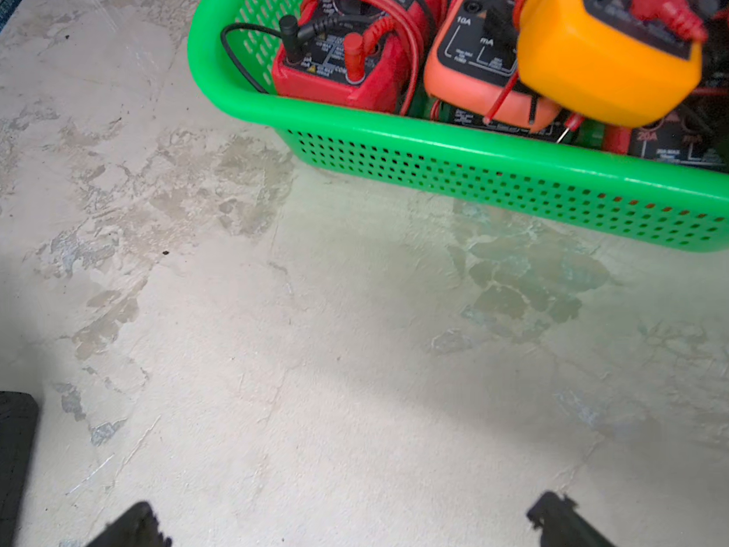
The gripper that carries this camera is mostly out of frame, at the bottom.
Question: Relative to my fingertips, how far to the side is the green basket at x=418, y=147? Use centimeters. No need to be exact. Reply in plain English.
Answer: The lateral offset of the green basket at x=418, y=147 from the gripper fingertips is 3 cm right.

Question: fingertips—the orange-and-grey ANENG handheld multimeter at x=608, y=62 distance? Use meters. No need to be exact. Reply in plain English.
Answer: The gap from the gripper tips to the orange-and-grey ANENG handheld multimeter at x=608, y=62 is around 0.17 m.

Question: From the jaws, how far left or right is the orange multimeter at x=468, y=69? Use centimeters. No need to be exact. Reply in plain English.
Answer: The left/right gap between the gripper fingers and the orange multimeter at x=468, y=69 measures 6 cm right.

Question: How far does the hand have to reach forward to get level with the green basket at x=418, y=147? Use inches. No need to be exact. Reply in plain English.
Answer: Looking down the gripper's axis, the fingertips are behind the green basket at x=418, y=147 by 5 in.

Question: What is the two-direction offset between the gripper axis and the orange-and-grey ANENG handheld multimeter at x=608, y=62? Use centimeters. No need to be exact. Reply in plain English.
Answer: To center the orange-and-grey ANENG handheld multimeter at x=608, y=62 on the tool axis, the gripper moves 9 cm right and 10 cm up.

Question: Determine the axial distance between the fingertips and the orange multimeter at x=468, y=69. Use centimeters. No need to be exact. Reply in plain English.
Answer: The forward offset of the orange multimeter at x=468, y=69 from the gripper's fingertips along the tool axis is 17 cm.

